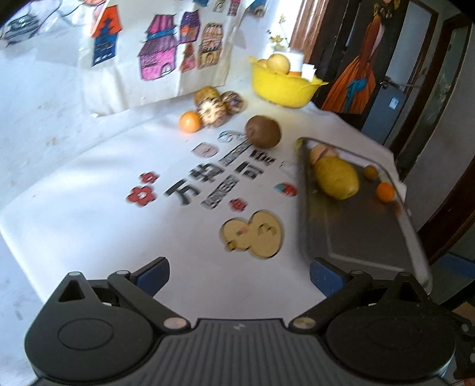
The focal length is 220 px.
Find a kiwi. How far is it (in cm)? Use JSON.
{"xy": [263, 131], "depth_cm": 31.4}
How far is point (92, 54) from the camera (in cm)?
17.3
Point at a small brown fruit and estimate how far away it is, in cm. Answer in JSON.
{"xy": [371, 172], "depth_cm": 34.6}
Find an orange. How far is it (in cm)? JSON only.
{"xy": [190, 122], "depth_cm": 31.5}
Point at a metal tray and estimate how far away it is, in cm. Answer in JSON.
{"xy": [356, 237], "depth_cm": 24.6}
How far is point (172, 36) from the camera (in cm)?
25.9
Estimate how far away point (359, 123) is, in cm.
131.4
